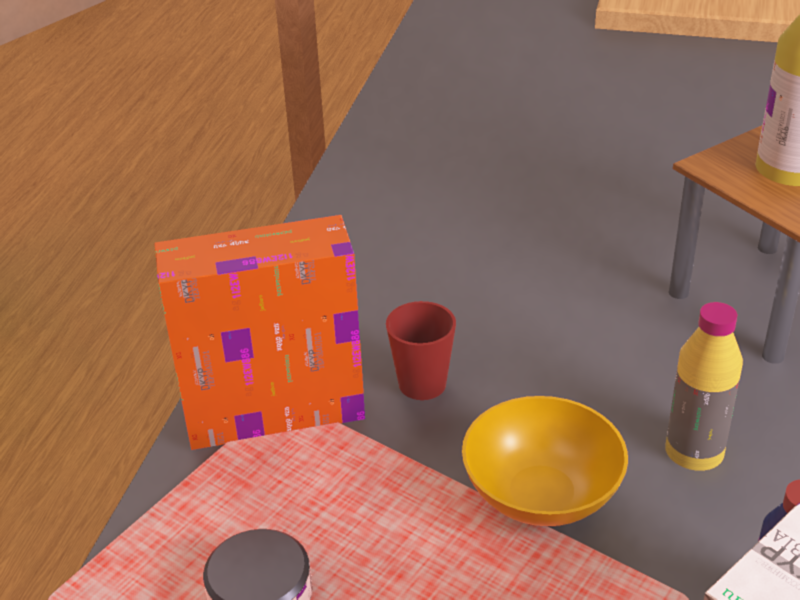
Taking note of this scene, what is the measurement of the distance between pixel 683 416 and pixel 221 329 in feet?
1.344

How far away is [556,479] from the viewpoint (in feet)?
3.360

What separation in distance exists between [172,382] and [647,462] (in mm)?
1315

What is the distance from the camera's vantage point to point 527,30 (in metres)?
1.773

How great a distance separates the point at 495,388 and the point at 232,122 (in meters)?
1.999

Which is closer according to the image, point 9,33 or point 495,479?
point 495,479

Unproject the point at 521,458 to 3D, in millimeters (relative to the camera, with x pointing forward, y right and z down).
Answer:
(1043, 110, 143)

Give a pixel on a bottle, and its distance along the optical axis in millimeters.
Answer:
(705, 390), 979 millimeters

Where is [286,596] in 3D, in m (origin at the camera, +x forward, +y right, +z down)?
(0.895, -0.088, 0.230)

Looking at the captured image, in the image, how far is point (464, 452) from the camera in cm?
99.0

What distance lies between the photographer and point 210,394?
1.040 m

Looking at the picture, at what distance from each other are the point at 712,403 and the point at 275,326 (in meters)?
0.382

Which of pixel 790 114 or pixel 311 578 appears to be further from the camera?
pixel 790 114

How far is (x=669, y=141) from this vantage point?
4.908 feet

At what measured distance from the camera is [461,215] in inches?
54.10

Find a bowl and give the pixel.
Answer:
(544,459)

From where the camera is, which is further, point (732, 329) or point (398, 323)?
point (398, 323)

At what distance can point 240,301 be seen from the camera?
3.236ft

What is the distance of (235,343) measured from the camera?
3.321 ft
